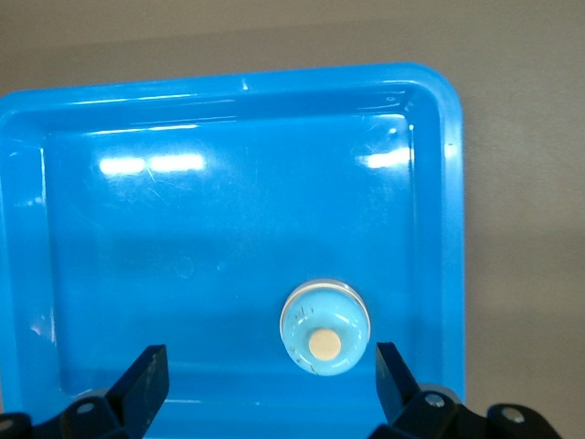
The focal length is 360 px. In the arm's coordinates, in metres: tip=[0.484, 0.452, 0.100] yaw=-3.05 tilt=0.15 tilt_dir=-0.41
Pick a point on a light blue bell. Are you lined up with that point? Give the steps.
Light blue bell: at (324, 341)
Spot straight below the gripper: (291, 305)
Gap right in the picture ~ 0.022 m
Gap up in the picture ~ -0.018 m
Picture right, in the arm's axes = (cos(yaw), sin(yaw)) = (cos(-3.05), sin(-3.05)) = (-0.996, -0.091)
Picture up, in the arm's axes = (-sin(yaw), cos(yaw)) = (0.091, -0.996)
Move = gap right * picture right + gap up * picture up = 0.022 * (-0.996, -0.091) + (-0.018) * (0.091, -0.996) = (-0.024, 0.016) m
Goal = tip + move = (0.484, 0.452) + (-0.024, 0.016) = (0.460, 0.468) m
Length of the move = sqrt((-0.024)**2 + 0.016**2) = 0.029 m
Lined up (within 0.02 m)? 0.029 >= 0.02, so no
